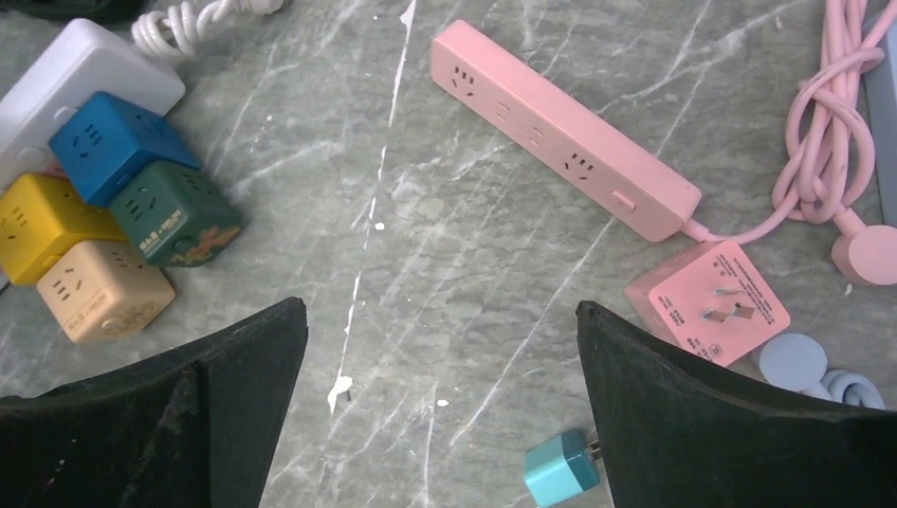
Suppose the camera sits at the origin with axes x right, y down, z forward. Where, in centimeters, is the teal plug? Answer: (6.6, 13.8, 29.5)
